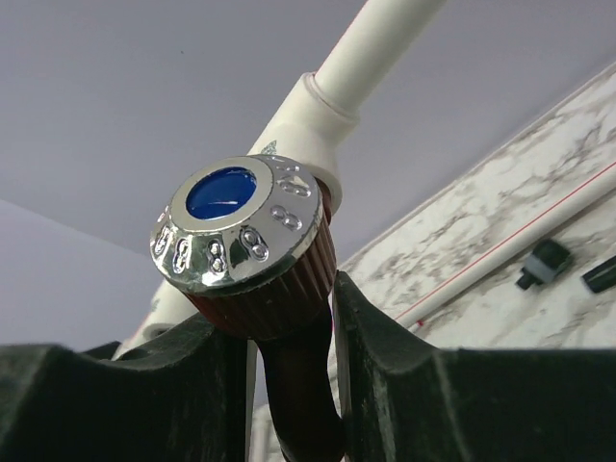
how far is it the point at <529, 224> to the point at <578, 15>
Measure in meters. Around 0.272 meters.
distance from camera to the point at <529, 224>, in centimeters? 49.8 centimeters from the camera.
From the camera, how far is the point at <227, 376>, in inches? About 3.8 inches.
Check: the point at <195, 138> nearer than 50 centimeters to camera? nope
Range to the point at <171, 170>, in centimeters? It's roughly 71.9 centimeters from the lens.
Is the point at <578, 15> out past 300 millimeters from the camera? yep
